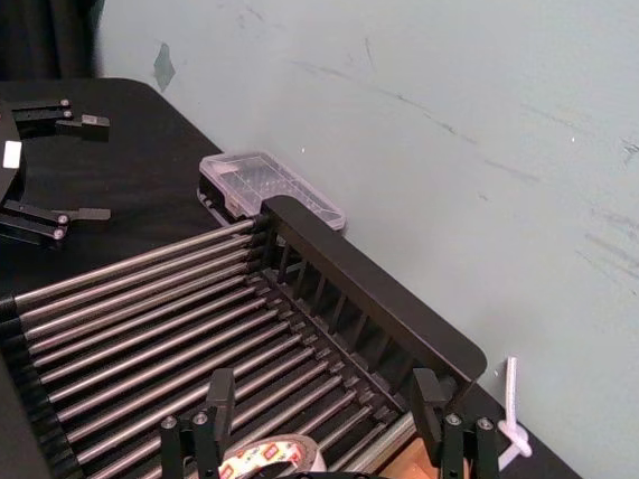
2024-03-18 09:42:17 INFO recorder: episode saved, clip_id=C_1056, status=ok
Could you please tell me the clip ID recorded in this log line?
The clip ID is C_1056.
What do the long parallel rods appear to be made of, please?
Shiny metal
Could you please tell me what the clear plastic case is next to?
The pale wall
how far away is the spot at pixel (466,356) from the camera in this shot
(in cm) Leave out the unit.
28.1
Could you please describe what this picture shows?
A robot gripper's fingers are seen at the bottom edge, over a black rack of parallel metal rods on a dark surface beside a scuffed, pale wall, with a few other items nearby.
